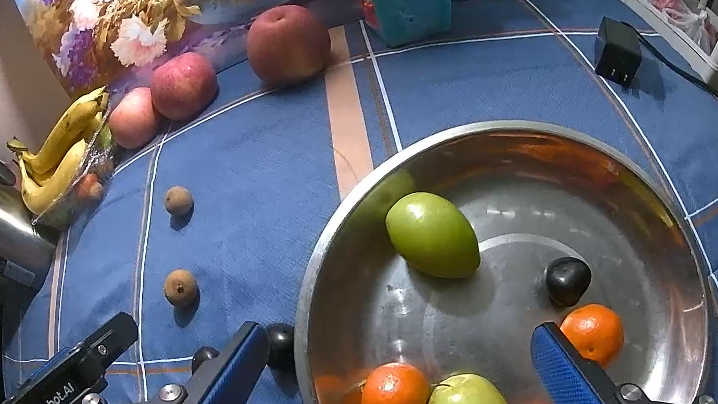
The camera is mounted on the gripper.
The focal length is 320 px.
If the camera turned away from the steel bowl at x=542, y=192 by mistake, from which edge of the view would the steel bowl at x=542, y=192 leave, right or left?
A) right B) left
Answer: A
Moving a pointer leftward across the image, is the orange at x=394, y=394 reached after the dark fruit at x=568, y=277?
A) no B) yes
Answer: B
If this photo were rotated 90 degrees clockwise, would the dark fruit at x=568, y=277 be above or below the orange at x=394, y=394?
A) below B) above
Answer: A
